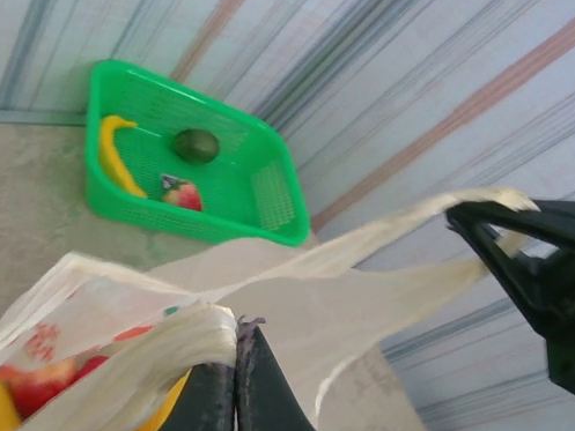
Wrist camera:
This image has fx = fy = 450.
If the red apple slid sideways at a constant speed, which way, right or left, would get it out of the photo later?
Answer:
right
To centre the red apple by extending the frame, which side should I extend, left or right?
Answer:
left
